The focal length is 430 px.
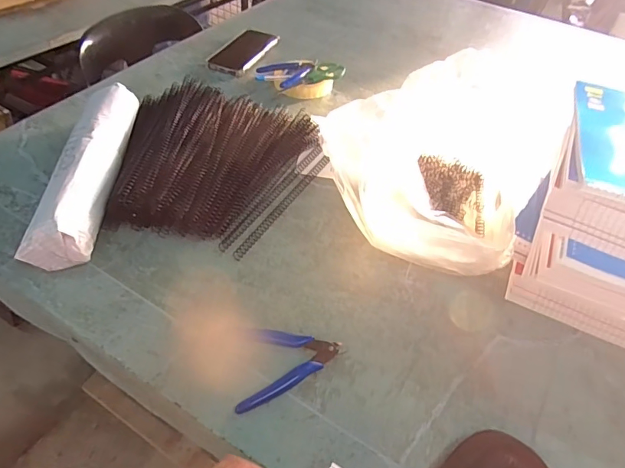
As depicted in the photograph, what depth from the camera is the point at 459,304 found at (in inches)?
19.53

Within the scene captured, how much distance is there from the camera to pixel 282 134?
2.125ft

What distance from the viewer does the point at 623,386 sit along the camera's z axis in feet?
1.46

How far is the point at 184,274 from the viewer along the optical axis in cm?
50.2

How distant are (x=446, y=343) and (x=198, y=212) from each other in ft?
1.06

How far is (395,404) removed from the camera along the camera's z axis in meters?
0.41

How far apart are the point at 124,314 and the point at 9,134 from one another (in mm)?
405

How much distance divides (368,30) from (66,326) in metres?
0.91

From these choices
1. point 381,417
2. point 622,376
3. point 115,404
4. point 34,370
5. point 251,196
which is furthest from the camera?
point 34,370

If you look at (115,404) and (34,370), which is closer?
(115,404)

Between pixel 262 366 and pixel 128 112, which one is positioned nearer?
pixel 262 366

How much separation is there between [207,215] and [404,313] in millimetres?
261

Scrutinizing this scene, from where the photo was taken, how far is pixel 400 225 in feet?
1.66

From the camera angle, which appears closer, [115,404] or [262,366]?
[262,366]

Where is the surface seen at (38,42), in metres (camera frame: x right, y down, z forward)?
(-0.761, -0.533, 1.190)

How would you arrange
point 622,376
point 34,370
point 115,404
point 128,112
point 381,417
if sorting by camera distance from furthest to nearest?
point 34,370 → point 115,404 → point 128,112 → point 622,376 → point 381,417

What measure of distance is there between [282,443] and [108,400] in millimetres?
775

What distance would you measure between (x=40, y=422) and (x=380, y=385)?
3.863ft

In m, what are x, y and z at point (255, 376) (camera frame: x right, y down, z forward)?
(-0.056, 0.140, 0.422)

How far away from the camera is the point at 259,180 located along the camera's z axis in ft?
1.93

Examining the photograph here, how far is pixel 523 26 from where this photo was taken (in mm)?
1077

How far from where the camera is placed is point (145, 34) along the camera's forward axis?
47.04 inches

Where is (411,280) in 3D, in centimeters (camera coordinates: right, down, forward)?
(11.9, 5.5, 51.5)
